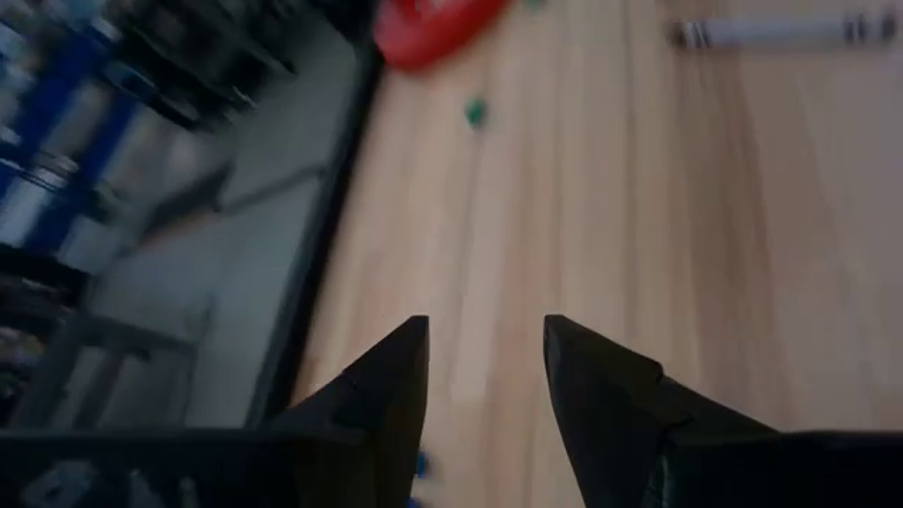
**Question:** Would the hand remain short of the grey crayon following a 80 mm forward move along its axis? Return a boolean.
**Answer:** true

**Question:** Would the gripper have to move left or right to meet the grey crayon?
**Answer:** Relative to the gripper, the grey crayon is on the right.

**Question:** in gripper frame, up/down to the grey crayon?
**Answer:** From the hand camera's perspective, the grey crayon is offset from the gripper centerline by 80 mm up.

